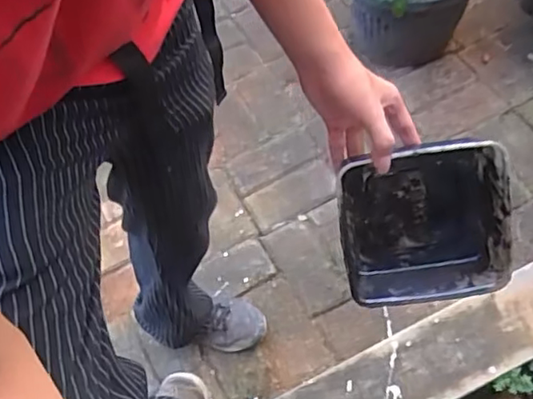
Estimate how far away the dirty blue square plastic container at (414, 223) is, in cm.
61.3
